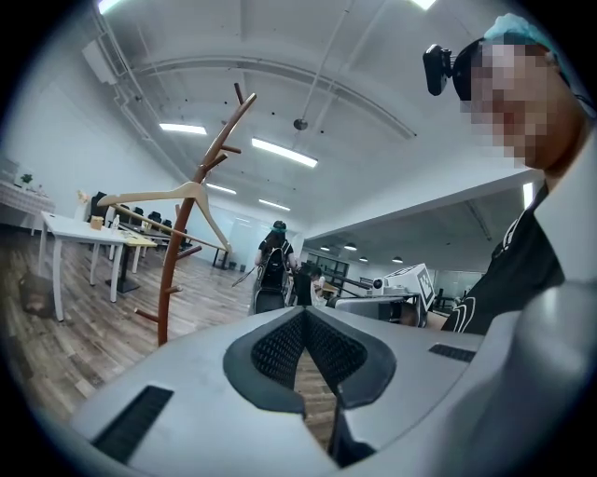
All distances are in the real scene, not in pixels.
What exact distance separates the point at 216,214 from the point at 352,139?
17.913 feet

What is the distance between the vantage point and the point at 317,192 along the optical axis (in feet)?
15.532

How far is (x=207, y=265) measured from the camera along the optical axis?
4.256 meters

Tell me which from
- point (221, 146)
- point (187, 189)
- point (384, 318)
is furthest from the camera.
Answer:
point (221, 146)

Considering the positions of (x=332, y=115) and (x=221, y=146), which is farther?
(x=332, y=115)

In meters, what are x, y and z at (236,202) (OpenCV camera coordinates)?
(-2.713, -1.486, 5.570)

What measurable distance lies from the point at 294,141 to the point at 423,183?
2650 millimetres

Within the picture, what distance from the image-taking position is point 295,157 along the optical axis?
225.0cm

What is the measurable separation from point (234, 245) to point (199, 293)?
11.016 feet

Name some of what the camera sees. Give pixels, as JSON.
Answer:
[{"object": "hanger", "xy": [192, 191]}, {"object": "rack", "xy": [169, 265]}]

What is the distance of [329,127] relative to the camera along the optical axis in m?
2.200

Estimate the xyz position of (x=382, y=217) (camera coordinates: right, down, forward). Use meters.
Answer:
(1.363, -0.335, 2.135)

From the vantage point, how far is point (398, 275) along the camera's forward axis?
0.199 meters

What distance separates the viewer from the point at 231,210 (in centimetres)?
549.4

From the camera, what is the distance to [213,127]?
255.8 centimetres

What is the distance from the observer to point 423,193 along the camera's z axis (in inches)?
54.34

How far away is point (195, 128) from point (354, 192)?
356.9 cm

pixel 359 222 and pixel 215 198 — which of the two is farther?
pixel 215 198
